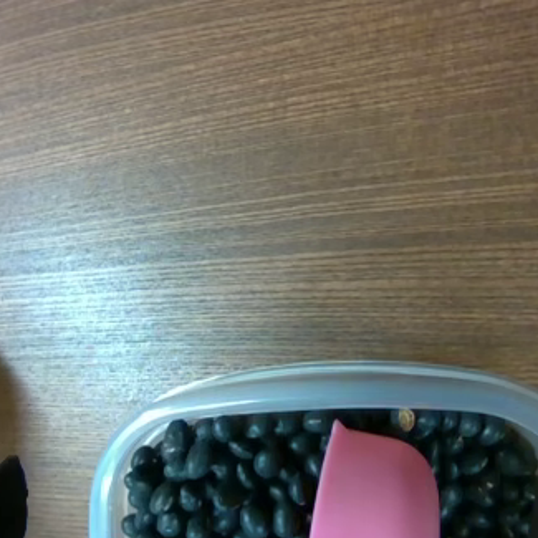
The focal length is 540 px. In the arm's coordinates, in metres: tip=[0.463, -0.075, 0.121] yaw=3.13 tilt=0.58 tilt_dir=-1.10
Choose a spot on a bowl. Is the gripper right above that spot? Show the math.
Bowl: pixel (317, 386)
Going straight down, the gripper lands at: (354, 431)
Offset right in the picture ~ -0.010 m
Offset up in the picture ~ 0.014 m
Picture right, in the arm's axes = (cos(yaw), sin(yaw)) = (cos(3.13), sin(3.13)) = (-1.000, 0.012)
Picture up, in the arm's axes = (-sin(yaw), cos(yaw)) = (-0.012, -1.000)
Move = offset right * picture right + offset up * picture up = -0.010 * (-1.000, 0.012) + 0.014 * (-0.012, -1.000) = (0.010, -0.014) m
Goal = tip + move = (0.463, -0.075) + (0.010, -0.014) = (0.473, -0.089) m
Distance to move = sqrt(0.010**2 + (-0.014)**2) = 0.017 m
Lined up (within 0.02 m)? 0.017 < 0.02, so yes
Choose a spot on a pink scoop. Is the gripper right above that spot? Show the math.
Pink scoop: pixel (376, 518)
Going straight down, the gripper lands at: (354, 431)
Offset right in the picture ~ 0.008 m
Offset up in the picture ~ -0.021 m
Picture right, in the arm's axes = (cos(yaw), sin(yaw)) = (cos(3.13), sin(3.13)) = (-1.000, 0.012)
Picture up, in the arm's axes = (-sin(yaw), cos(yaw)) = (-0.012, -1.000)
Move = offset right * picture right + offset up * picture up = 0.008 * (-1.000, 0.012) + (-0.021) * (-0.012, -1.000) = (-0.008, 0.021) m
Goal = tip + move = (0.463, -0.075) + (-0.008, 0.021) = (0.455, -0.054) m
Distance to move = sqrt((-0.008)**2 + 0.021**2) = 0.022 m
Lined up (within 0.02 m)? 0.022 >= 0.02, so no
